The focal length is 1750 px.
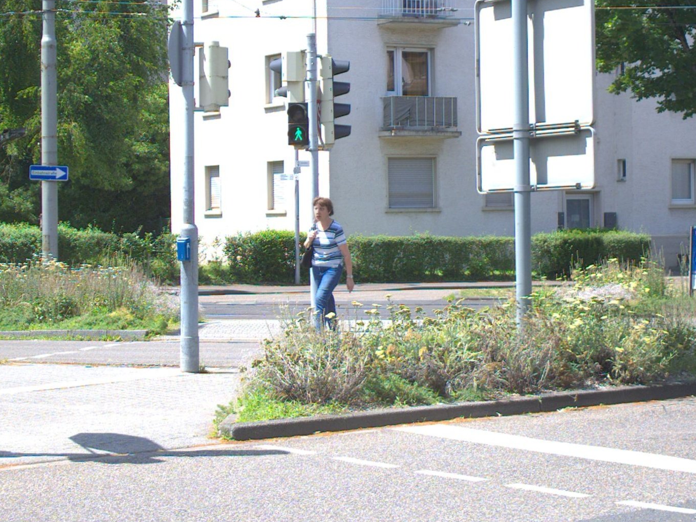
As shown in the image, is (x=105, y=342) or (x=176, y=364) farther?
(x=105, y=342)

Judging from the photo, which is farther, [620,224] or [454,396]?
[620,224]

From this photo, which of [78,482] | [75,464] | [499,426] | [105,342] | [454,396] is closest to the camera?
[78,482]

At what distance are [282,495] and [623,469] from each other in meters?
2.30

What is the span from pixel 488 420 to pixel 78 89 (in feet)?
92.1

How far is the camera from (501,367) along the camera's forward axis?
13249 mm

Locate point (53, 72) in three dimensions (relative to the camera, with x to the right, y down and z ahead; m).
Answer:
(-6.80, -4.33, 40.36)

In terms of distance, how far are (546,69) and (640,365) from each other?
2719 mm

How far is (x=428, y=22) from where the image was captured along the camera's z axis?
150 feet

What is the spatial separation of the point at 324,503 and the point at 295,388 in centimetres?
362

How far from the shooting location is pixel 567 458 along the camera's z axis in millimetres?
11013

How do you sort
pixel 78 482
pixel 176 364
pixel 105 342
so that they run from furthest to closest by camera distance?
pixel 105 342, pixel 176 364, pixel 78 482

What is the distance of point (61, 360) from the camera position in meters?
17.3

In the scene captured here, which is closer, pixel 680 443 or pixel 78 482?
pixel 78 482

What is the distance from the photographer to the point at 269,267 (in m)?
39.8

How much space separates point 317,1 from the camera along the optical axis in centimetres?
4609

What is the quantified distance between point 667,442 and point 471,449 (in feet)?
4.26

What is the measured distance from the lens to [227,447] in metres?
11.2

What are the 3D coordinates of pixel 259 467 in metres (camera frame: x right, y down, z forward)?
(-0.52, 1.20, 10.29)

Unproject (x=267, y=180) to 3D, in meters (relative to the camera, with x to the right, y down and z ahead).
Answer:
(-2.25, -2.24, 49.01)

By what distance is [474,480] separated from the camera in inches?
393

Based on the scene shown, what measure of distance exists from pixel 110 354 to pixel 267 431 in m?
6.94

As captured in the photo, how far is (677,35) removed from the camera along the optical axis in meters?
36.0
